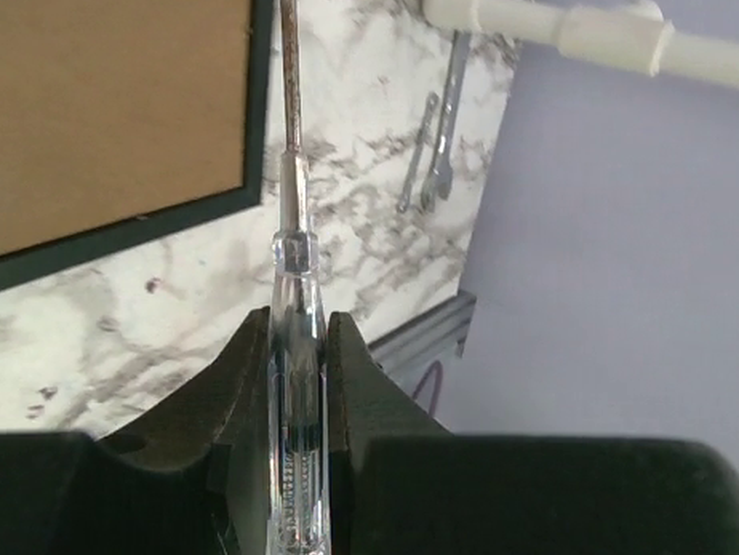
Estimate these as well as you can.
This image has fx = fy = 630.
Compared with the spot at x=589, y=407, is the spot at x=359, y=240 farther from the camera?
a) Yes b) No
b
How far is the spot at x=261, y=511 from me, looking through this camera?
a) 26 millimeters b) 231 millimeters c) 53 millimeters d) 111 millimeters
d
dist the spot at x=315, y=47 to the spot at x=261, y=511?
a) 516 millimeters b) 1194 millimeters c) 339 millimeters d) 785 millimeters
c
Can you tell if the spot at x=315, y=47 is more than 220 millimeters away from the camera?
a) Yes b) No
a
Checking: how far is the spot at x=378, y=152 from my camera right now?
a) 503 millimeters b) 295 millimeters
a
Quick one: the spot at x=703, y=498 nearer the lens than the spot at x=629, y=359?
a) No b) Yes
b
